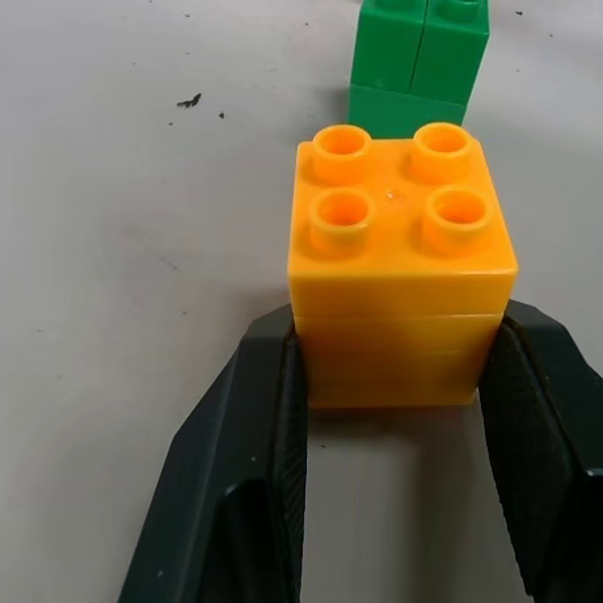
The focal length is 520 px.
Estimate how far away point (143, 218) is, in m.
0.122
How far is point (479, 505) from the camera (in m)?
0.087
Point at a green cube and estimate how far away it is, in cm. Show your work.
Location: (392, 12)
Endpoints: (358, 24), (421, 34)
Apparent span = sqrt((421 - 358)**2 + (34 - 24)**2) = 64 px
True span ~ 1.5 cm
Distance from the camera = focal length * true span / apparent span = 520 * 1.5 / 64 = 12.2 cm
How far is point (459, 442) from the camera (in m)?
0.092
